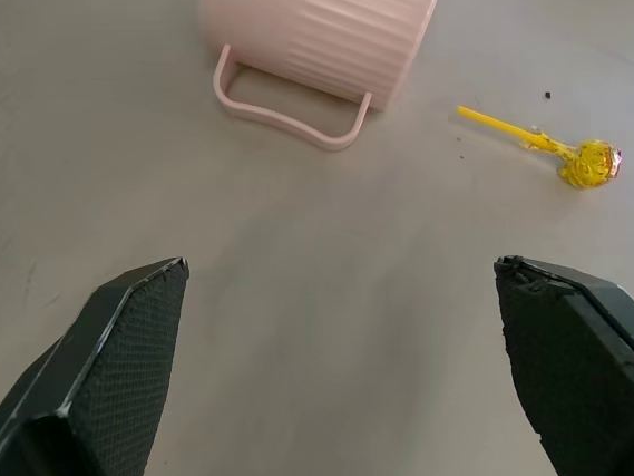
From this vantage point, how far off is the cup at (x=321, y=25) in inches?
Answer:
Its depth is about 7.0 in.
What is the distance between the camera and pixel (x=291, y=277) in inches?
Answer:
I'd estimate 6.6 in.
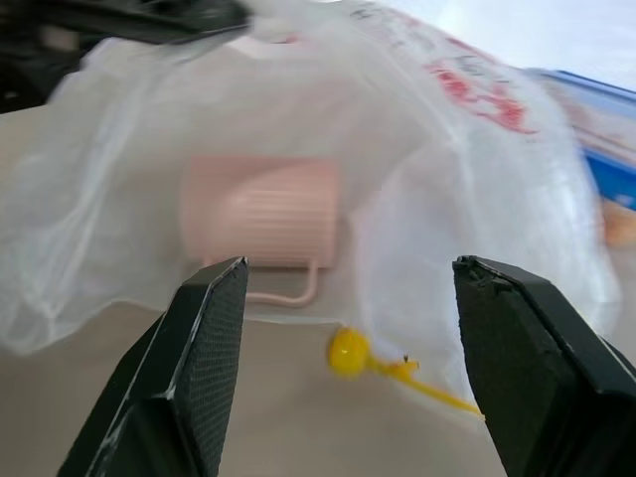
From this vantage point, how far off is the pink ribbed cup at (x=266, y=215) in inches?
Answer:
Its depth is about 9.0 in.
What is the distance between the camera and pixel (x=324, y=259) in inches?
Answer:
I'd estimate 9.6 in.
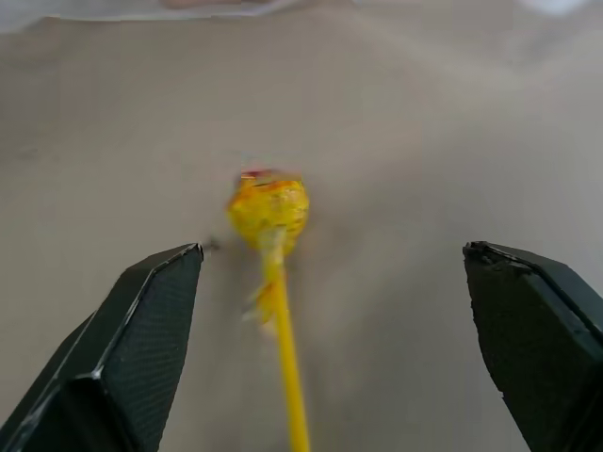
From this vantage point, how far off is the yellow lollipop at (x=268, y=208) in inches?
Answer:
Its depth is about 4.4 in.
What is the distance between the camera and pixel (x=518, y=260) in inches?
Answer:
I'd estimate 3.1 in.
